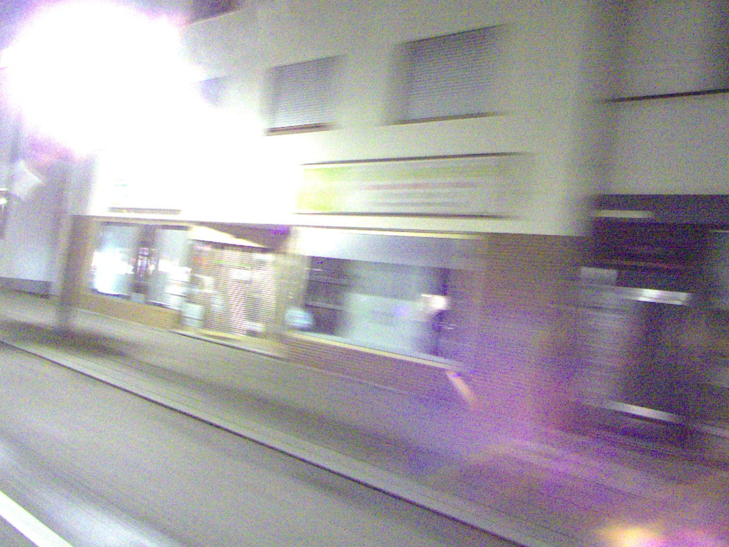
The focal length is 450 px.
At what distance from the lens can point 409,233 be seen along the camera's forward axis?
24.5 feet

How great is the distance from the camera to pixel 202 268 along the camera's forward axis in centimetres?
996

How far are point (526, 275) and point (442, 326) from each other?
458cm

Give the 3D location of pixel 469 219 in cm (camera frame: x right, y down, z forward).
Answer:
(161, -79, 701)

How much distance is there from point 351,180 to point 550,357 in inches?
168

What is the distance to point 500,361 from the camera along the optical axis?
654cm

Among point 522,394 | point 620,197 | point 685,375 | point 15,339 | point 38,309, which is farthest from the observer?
point 38,309

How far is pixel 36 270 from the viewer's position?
15.1 meters

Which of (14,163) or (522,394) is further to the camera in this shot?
(14,163)

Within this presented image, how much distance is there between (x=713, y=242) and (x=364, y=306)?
5.22 m

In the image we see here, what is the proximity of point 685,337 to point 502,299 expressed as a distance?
3.35m

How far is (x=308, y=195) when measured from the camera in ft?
27.7

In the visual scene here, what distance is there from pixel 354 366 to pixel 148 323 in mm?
5575

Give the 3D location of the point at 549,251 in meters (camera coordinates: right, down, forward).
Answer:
(2.57, -0.29, 6.40)

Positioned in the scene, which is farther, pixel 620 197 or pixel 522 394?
pixel 522 394

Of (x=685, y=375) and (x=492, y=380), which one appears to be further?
(x=685, y=375)

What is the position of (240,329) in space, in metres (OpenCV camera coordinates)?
(-2.76, 1.20, 9.80)

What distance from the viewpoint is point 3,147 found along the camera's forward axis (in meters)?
15.0

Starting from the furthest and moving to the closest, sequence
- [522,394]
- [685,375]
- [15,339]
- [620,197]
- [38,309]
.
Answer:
[38,309] → [685,375] → [15,339] → [522,394] → [620,197]

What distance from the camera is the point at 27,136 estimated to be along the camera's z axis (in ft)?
47.9

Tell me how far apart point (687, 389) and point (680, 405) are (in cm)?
45

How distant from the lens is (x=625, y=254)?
797cm

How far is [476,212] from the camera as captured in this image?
693 cm
